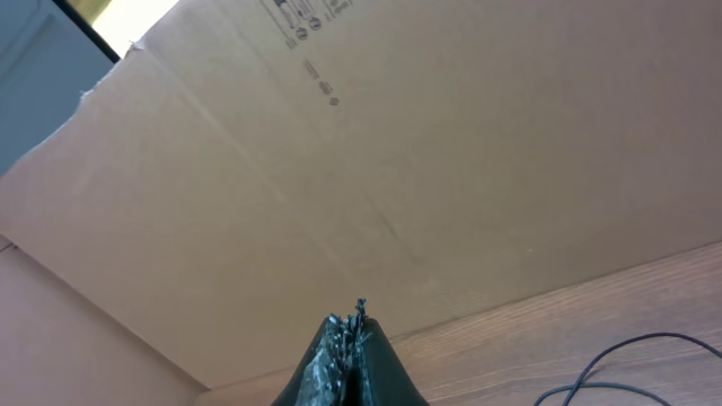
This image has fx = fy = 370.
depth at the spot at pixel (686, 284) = 56.9 cm
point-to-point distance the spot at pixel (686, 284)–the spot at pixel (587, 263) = 13.4 cm
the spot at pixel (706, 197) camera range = 55.1 cm
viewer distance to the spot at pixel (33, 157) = 70.0 cm
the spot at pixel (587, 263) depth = 64.8 cm
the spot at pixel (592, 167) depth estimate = 55.1 cm
